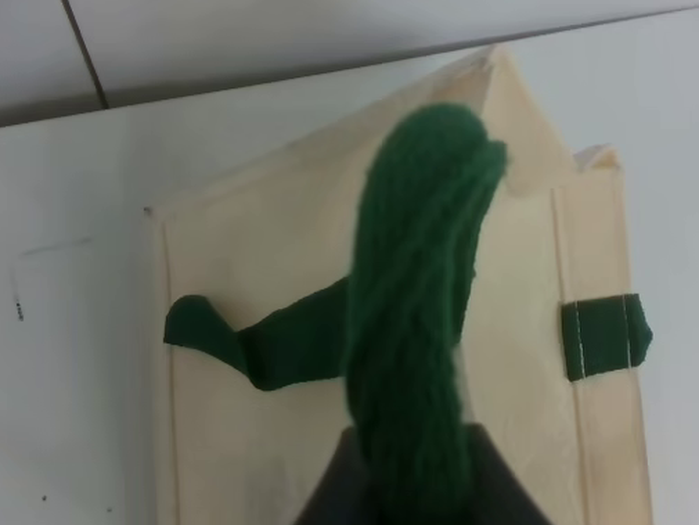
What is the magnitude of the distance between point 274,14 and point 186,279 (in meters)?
0.15

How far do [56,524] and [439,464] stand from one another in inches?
13.86

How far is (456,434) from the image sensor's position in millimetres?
99

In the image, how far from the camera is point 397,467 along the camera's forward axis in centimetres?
9.7

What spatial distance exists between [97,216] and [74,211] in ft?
0.04

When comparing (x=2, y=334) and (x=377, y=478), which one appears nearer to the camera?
(x=377, y=478)

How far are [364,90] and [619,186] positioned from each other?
155mm

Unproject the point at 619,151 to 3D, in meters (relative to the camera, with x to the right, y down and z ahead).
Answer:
(0.158, -0.065, 0.490)

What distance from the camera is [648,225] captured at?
0.48m

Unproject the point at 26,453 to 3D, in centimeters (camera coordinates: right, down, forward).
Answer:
(-15.2, 9.1, 40.8)

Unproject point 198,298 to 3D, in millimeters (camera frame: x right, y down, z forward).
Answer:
(-73, 18, 415)

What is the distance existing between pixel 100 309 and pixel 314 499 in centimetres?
35.4

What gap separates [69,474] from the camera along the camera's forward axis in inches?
16.06

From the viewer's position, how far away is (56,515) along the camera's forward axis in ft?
1.32

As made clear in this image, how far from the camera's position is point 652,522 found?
42.2cm

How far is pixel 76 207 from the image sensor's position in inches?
17.54

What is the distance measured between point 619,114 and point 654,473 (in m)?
0.21

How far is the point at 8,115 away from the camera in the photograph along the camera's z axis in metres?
0.48

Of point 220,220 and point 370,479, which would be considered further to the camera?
point 220,220

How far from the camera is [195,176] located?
1.506 ft
